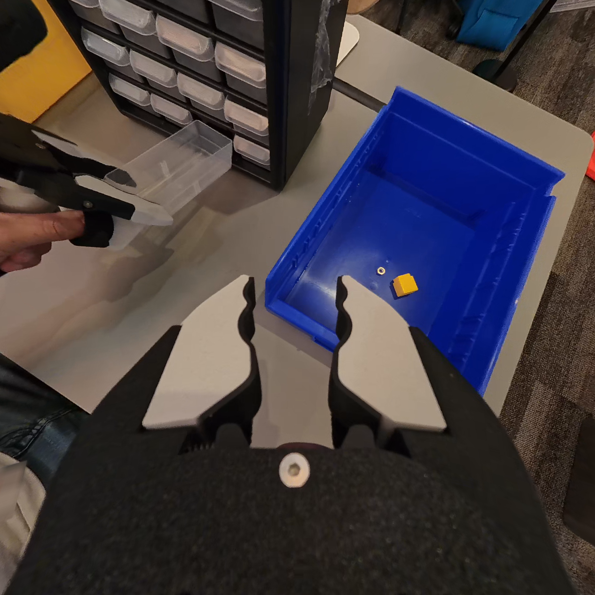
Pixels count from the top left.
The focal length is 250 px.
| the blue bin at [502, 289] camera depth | 25.7 cm |
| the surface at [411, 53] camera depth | 44.7 cm |
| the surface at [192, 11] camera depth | 20.9 cm |
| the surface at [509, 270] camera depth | 26.3 cm |
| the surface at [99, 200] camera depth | 19.5 cm |
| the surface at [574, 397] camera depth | 101.4 cm |
